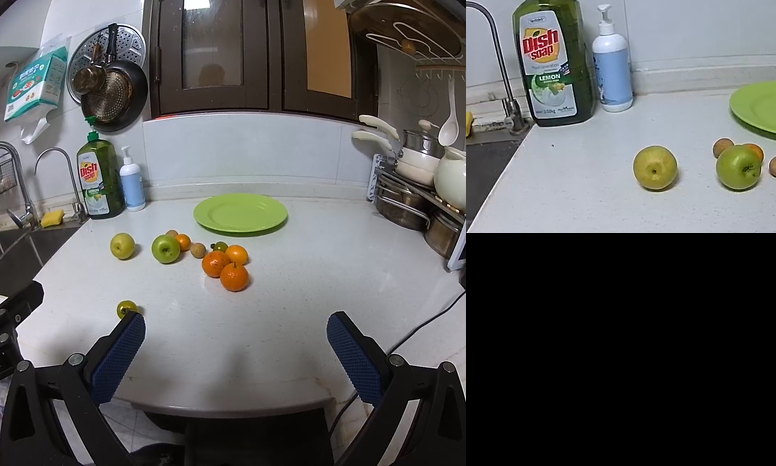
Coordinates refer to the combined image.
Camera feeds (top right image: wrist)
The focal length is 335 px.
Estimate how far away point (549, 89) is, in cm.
52.6
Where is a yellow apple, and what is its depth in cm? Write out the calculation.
Location: (654, 167)
Edges: (651, 145), (659, 190)
Apparent span = √((659 - 651)² + (190 - 145)²) = 46 px
True span ≈ 5.1 cm
Depth = focal length × true span / apparent span = 335 × 5.1 / 46 = 37.1 cm
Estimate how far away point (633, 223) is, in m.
0.342
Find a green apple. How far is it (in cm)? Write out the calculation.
Location: (738, 167)
Edges: (739, 144), (739, 191)
Apparent span = 191 - 144 = 47 px
True span ≈ 5.2 cm
Depth = focal length × true span / apparent span = 335 × 5.2 / 47 = 37.1 cm
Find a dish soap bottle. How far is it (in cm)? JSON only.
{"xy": [553, 60], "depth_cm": 50.3}
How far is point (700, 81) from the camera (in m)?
0.651
